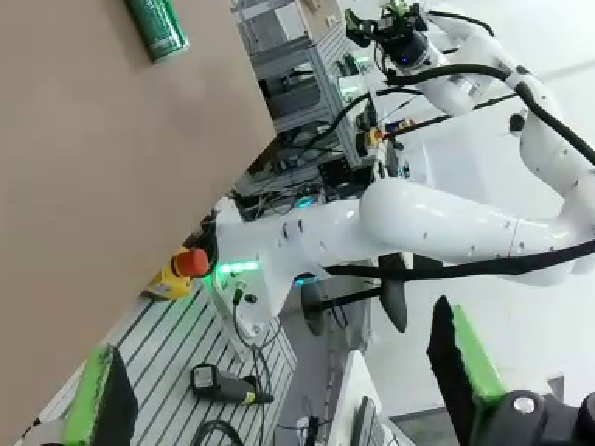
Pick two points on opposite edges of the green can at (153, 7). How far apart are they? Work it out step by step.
Physical size ≈ 5.0 cm
Endpoints: (134, 17), (169, 1)
Size in the image = √((169 − 134)² + (17 − 1)²) = 38 px
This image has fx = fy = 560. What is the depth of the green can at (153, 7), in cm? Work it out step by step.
Depth = focal length × physical size / size in the image = 560 × 5.0 / 38 = 73.7 cm
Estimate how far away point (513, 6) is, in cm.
380.6
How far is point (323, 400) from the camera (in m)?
3.495
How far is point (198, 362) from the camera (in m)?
0.876
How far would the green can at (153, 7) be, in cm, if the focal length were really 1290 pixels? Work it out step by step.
Depth = focal length × physical size / size in the image = 1290 × 5.0 / 38 = 169.7 cm
